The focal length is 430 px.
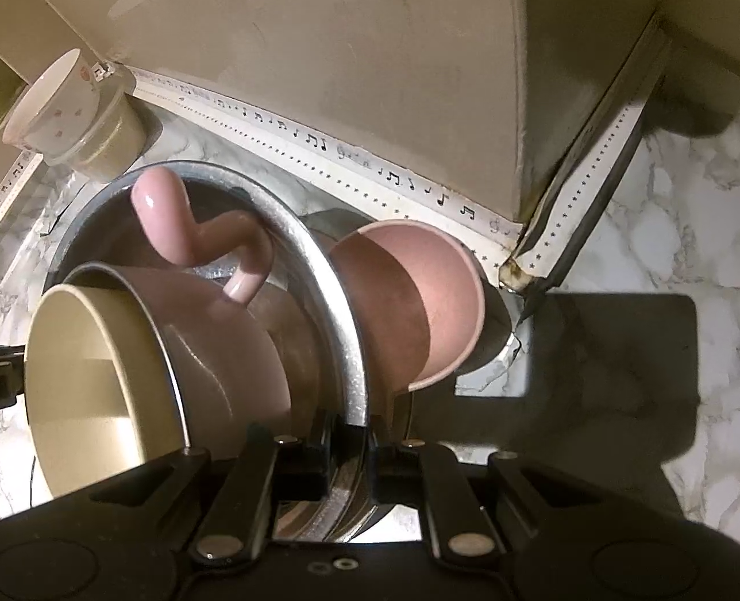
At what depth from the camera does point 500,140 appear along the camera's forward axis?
0.129 metres

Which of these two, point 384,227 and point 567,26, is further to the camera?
point 384,227

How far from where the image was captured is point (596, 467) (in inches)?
7.44

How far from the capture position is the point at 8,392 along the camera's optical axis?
0.440ft

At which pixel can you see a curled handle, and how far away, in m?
(196, 237), 0.117 m

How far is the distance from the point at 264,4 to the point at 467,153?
0.099 metres

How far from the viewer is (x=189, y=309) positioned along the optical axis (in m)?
0.120

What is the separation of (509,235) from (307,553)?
15.5cm

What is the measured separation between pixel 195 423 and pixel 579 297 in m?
0.207

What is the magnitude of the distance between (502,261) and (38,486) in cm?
41.1

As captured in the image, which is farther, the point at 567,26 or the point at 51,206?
the point at 51,206

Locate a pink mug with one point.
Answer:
[230,346]

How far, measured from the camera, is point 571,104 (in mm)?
143

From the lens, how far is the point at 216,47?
195 millimetres

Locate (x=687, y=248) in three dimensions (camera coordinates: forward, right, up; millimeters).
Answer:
(215, 201, 36)

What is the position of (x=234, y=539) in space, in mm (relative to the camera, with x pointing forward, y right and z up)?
(54, -20, -35)

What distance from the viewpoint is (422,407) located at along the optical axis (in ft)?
0.737

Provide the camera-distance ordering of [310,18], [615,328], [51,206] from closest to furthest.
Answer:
[310,18] < [615,328] < [51,206]

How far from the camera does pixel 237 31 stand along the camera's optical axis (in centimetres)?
16.6
